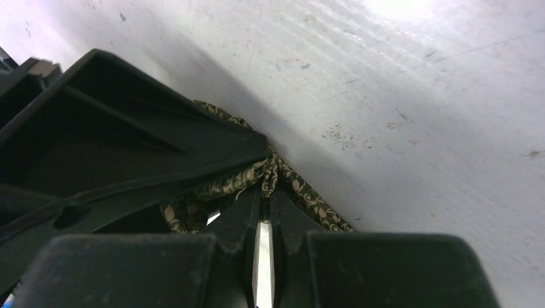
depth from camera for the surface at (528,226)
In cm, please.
8.3 centimetres.
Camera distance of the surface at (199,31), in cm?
12.4 centimetres.
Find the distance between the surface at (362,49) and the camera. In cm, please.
8.5 centimetres.
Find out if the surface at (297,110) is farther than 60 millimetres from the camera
Yes.
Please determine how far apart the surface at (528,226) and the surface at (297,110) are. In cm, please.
8.4 centimetres.
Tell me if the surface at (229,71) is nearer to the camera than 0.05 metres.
No.
